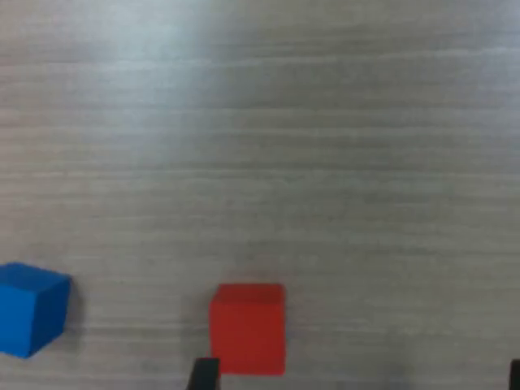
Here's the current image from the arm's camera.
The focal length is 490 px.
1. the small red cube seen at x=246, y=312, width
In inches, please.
I'd say 1.0 inches.
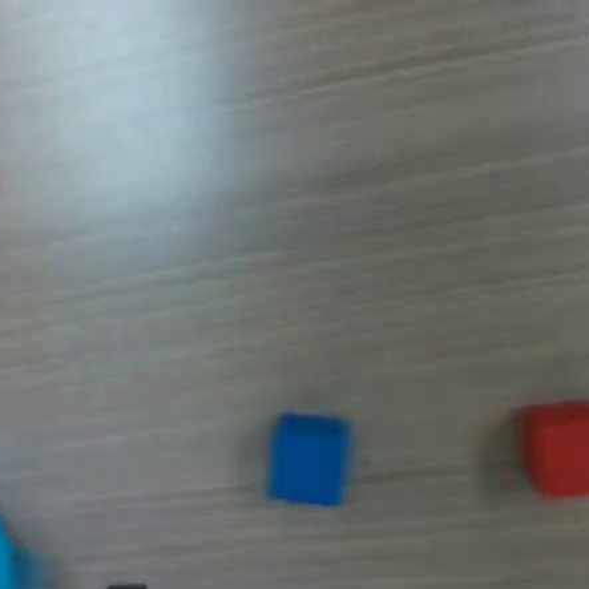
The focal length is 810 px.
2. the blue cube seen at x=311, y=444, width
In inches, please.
I'd say 1.0 inches.
